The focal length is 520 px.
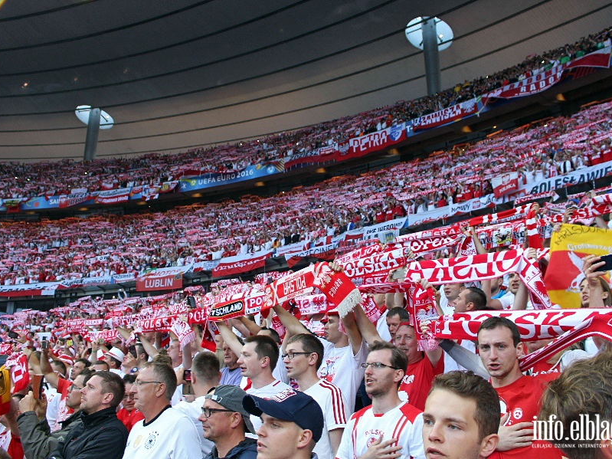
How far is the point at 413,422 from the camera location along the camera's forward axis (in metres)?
2.60

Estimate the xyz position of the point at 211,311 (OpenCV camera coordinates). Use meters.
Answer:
(-0.90, 0.78, 4.99)

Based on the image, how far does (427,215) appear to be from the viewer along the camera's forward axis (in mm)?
15185

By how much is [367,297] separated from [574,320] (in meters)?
3.26

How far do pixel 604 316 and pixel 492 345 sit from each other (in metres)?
0.54

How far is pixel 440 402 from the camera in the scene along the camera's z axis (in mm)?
1867

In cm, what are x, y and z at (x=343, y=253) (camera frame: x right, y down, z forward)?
(118, 75, 1648)

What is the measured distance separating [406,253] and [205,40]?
22.8 m

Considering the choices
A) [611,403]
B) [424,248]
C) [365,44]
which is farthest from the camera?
[365,44]

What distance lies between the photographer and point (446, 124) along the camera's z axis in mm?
20706

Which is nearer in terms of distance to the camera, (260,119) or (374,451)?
(374,451)

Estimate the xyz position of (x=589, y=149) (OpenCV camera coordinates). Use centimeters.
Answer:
(705, -200, 1300)

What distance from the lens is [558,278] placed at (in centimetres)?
402

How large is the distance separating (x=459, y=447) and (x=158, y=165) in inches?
1254

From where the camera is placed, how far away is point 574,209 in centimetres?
681

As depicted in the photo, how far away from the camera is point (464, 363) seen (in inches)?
116

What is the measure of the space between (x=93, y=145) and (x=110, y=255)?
1068 cm

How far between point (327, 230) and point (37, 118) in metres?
23.7

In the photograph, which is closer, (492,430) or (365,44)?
(492,430)

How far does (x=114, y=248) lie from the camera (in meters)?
26.8

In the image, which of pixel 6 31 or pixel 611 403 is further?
pixel 6 31

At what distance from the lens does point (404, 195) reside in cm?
1758

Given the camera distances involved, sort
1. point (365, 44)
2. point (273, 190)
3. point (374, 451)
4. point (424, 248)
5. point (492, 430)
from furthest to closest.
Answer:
point (273, 190), point (365, 44), point (424, 248), point (374, 451), point (492, 430)
